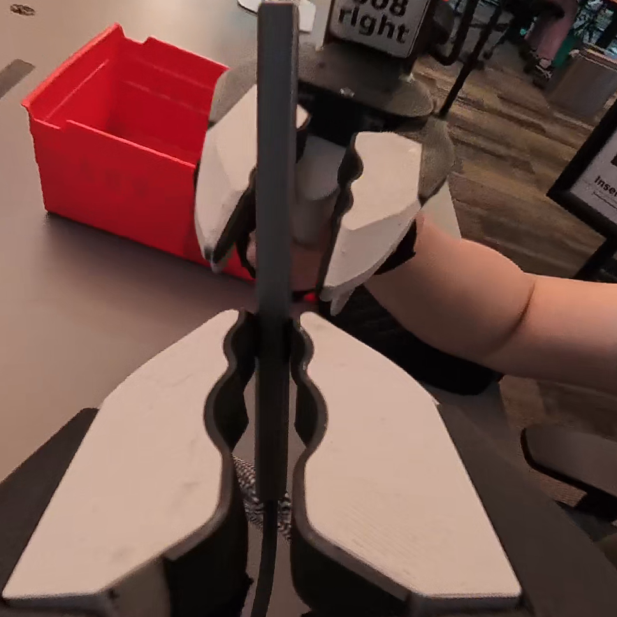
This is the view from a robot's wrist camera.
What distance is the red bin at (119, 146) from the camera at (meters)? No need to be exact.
0.41 meters

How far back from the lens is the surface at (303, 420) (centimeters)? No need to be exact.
10 centimeters

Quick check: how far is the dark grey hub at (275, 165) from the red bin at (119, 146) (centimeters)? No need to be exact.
33 centimeters

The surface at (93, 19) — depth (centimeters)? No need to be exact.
85 centimeters

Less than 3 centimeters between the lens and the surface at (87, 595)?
Nope

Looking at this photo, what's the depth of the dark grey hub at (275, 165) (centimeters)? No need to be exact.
12 centimeters

